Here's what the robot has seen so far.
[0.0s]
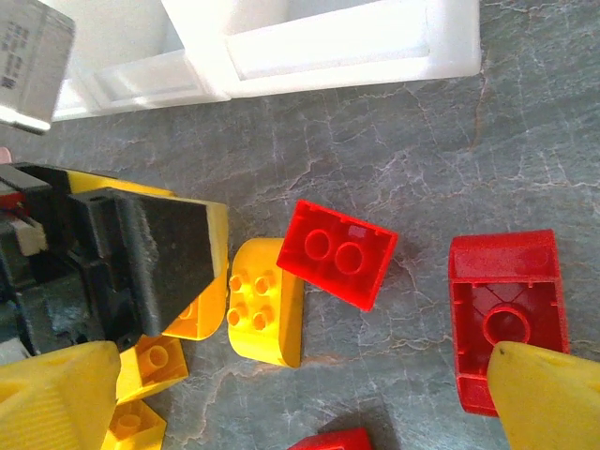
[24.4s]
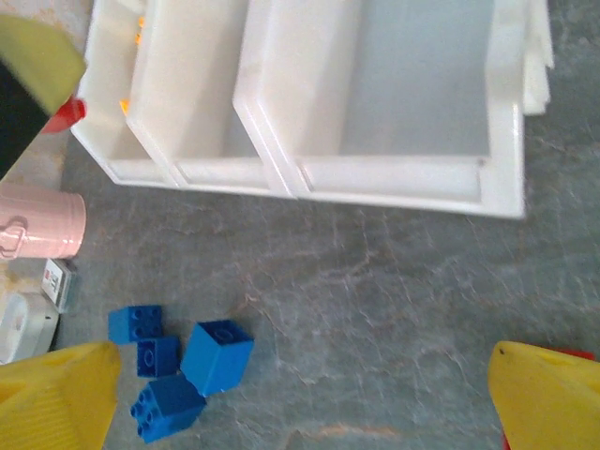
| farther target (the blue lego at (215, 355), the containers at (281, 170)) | The blue lego |
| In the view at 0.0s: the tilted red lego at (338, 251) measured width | 32 millimetres |
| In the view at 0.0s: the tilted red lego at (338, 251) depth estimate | 151 millimetres |
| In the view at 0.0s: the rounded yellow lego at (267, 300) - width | 37 millimetres |
